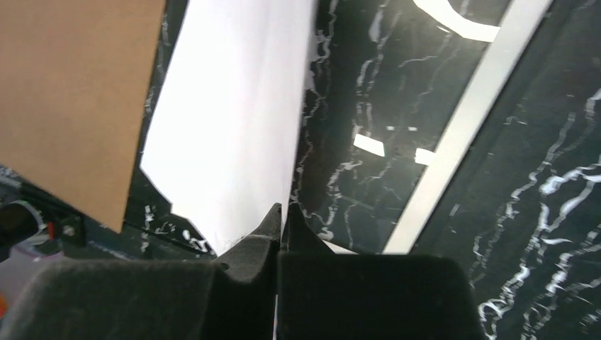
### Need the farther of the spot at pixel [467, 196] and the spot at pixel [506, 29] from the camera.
The spot at pixel [467, 196].

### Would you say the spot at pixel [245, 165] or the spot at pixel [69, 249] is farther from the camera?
The spot at pixel [69, 249].

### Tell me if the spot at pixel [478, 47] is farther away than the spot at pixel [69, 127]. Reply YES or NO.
NO.

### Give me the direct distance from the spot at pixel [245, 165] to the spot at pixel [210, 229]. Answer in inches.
4.7 inches.

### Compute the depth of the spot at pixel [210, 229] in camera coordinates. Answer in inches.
16.7 inches.

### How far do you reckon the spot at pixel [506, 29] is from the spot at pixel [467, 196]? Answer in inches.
6.2 inches.

